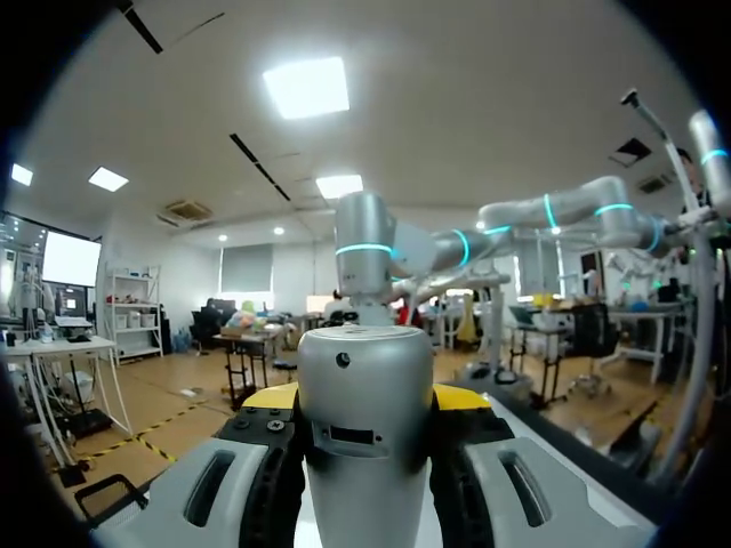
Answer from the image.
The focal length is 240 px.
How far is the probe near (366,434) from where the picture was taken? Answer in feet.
0.2 feet.
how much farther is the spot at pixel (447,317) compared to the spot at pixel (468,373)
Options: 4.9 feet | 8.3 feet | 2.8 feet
8.3 feet
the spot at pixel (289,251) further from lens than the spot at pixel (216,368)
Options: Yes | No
Yes
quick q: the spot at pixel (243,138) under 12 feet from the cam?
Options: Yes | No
Yes
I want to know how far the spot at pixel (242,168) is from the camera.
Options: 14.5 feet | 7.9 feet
7.9 feet
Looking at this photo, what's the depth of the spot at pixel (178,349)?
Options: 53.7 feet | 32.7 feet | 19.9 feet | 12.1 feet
12.1 feet
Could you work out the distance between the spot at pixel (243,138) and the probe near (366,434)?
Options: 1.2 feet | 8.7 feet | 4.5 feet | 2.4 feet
8.7 feet
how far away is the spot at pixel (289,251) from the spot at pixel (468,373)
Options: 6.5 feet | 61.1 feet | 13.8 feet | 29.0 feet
13.8 feet
